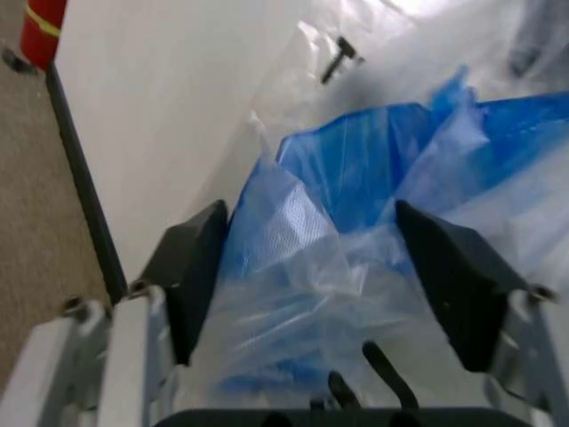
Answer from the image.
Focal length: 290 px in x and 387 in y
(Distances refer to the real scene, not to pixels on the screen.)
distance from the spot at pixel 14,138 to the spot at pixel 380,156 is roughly 720 millimetres
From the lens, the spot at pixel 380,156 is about 153 millimetres away.
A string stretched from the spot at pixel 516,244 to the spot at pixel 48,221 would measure 656 millimetres.
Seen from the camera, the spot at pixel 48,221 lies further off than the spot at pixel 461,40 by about 331 millimetres.
